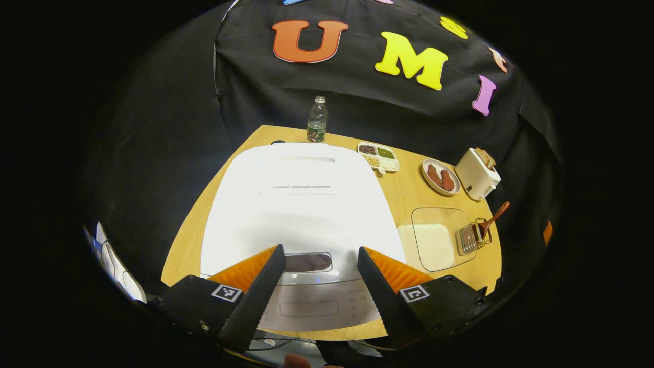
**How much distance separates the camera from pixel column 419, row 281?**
roughly 8.0cm

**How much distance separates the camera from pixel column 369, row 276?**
roughly 11.1cm

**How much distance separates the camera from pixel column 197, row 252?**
roughly 24.2cm

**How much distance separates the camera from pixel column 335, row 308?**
roughly 11.4cm

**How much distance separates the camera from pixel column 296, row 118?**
roughly 66.6cm

